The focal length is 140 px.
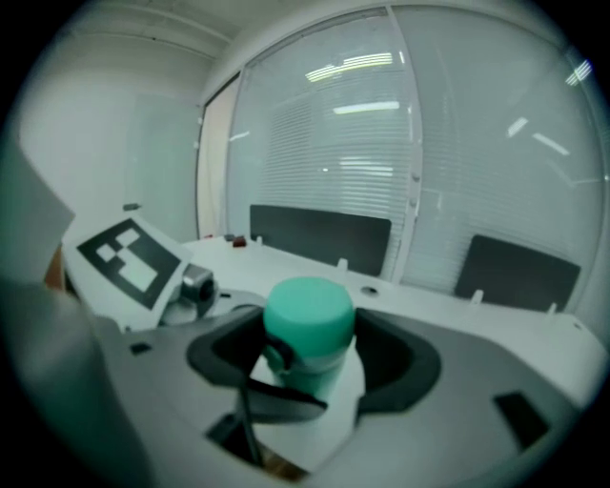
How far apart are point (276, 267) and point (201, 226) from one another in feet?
6.957

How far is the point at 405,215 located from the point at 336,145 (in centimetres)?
42.1

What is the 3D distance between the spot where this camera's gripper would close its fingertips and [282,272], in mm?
485

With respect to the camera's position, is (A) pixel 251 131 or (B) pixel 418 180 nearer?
(B) pixel 418 180

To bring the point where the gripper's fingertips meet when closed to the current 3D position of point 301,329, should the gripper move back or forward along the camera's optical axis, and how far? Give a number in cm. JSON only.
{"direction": "back", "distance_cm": 4.3}

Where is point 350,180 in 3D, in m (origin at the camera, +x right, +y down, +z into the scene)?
(0.184, -0.255, 0.573)

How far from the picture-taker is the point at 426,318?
325 mm

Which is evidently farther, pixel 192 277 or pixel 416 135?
pixel 416 135

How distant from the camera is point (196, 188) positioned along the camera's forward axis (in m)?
1.567

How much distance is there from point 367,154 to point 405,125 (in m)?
0.203

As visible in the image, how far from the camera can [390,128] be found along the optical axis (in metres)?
0.439

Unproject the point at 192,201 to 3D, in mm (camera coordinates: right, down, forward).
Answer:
(-1525, -515, 1570)

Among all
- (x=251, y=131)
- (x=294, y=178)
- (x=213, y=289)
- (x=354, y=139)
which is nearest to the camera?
(x=213, y=289)

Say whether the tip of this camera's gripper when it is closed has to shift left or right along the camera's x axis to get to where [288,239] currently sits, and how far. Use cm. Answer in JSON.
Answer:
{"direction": "left", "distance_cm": 9.2}

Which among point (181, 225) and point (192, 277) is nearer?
point (192, 277)

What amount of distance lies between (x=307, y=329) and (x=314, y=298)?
1.9cm

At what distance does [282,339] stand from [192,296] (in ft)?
0.237

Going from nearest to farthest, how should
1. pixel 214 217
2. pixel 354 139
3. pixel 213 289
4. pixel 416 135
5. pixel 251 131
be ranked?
pixel 213 289
pixel 416 135
pixel 354 139
pixel 251 131
pixel 214 217

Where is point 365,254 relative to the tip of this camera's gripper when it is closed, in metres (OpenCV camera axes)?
(0.243, 0.002, 0.447)

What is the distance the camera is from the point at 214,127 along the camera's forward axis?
1.470m

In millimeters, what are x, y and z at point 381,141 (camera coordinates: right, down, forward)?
(300, -397, 471)

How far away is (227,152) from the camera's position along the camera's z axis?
3.256ft

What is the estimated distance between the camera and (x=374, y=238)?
0.525 meters

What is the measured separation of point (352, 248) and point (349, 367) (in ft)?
1.422

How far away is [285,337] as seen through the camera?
6.7cm

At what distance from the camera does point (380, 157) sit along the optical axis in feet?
1.606

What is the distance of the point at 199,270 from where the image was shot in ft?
0.309
